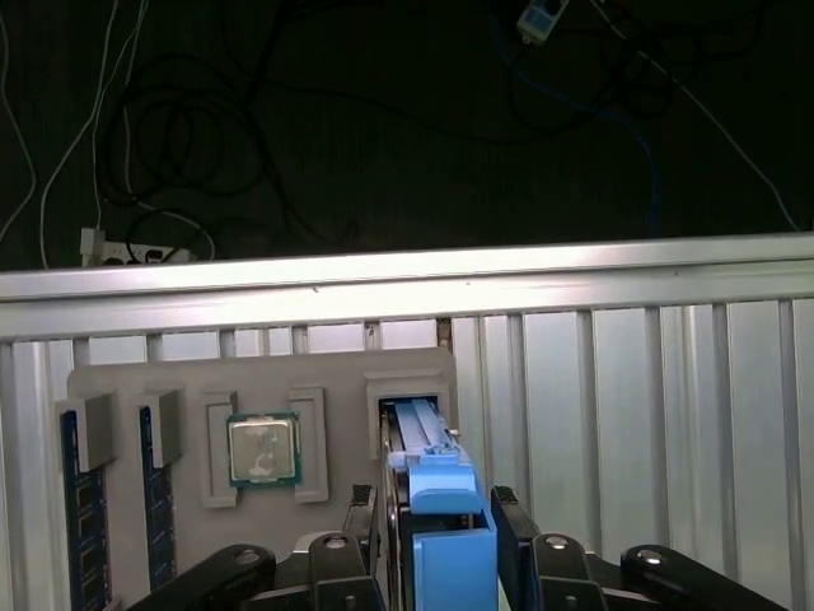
Q: how wide is the processor chip at pixel (x=263, y=458), more than 2cm?
A: Yep
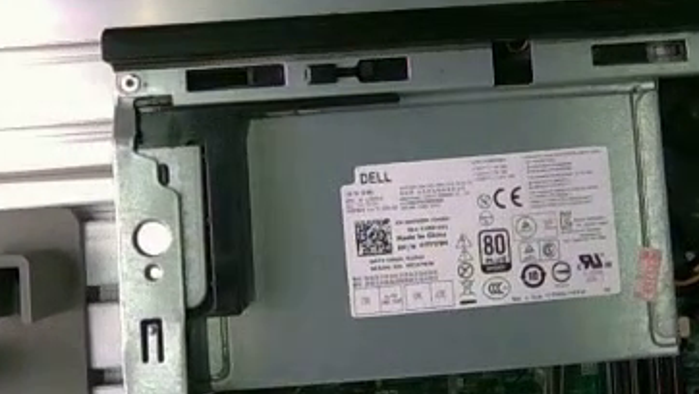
Q: how wide is the grey box at pixel (x=298, y=335), more than 19cm?
A: Nope
